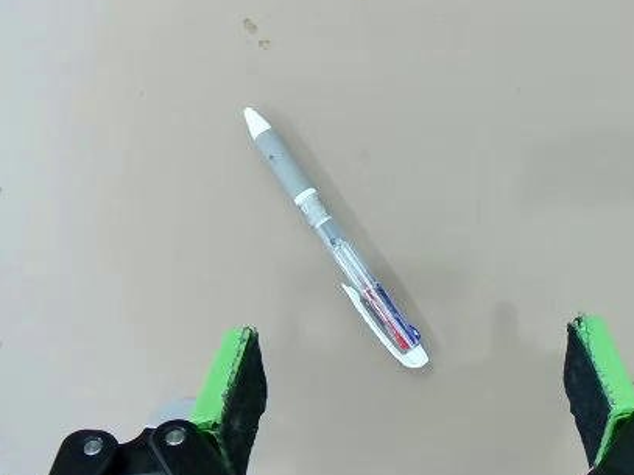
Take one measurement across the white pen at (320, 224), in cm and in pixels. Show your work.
True span ≈ 14.1 cm
Opposite edges: (243, 116), (420, 366)
Apparent span = √((420 − 243)² + (366 − 116)²) = 306 px
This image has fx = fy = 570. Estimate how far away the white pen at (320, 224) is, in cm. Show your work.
Depth = focal length × true span ÷ apparent span = 570 × 14.1 ÷ 306 = 26.3 cm
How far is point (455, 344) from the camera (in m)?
0.238
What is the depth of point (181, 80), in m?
0.271
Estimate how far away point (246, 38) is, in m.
0.268
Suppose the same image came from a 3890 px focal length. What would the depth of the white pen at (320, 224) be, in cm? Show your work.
Depth = focal length × true span ÷ apparent span = 3890 × 14.1 ÷ 306 = 179.2 cm
